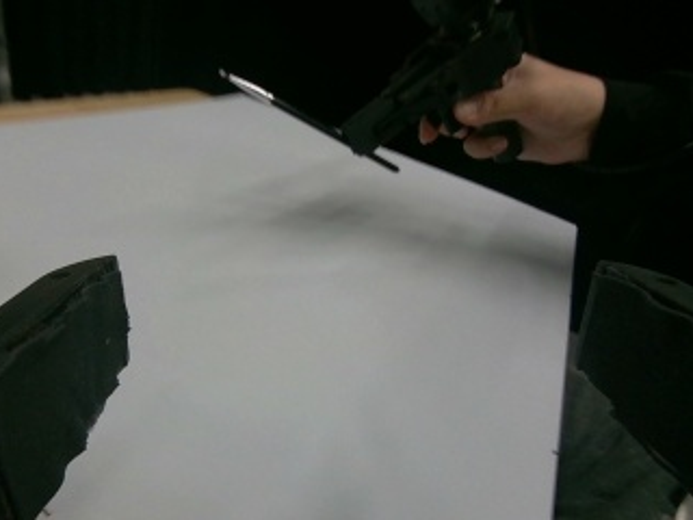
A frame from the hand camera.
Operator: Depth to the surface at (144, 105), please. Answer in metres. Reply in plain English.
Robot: The depth at the surface at (144, 105) is 0.605 m.
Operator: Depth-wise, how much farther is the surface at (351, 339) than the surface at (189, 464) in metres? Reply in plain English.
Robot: The depth offset of the surface at (351, 339) relative to the surface at (189, 464) is 0.100 m.
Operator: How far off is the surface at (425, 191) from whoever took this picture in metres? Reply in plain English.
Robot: The camera is separated from the surface at (425, 191) by 0.552 m.
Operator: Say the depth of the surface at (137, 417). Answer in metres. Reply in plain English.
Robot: The range from the camera to the surface at (137, 417) is 0.194 m.
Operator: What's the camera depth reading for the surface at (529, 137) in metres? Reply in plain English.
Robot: From the lens, the surface at (529, 137) is about 0.379 m away.
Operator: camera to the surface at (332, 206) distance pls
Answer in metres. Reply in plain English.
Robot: The camera is separated from the surface at (332, 206) by 0.444 m.
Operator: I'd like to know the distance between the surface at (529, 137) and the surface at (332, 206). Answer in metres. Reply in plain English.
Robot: The surface at (332, 206) lies at a distance from the surface at (529, 137) of about 0.175 m.
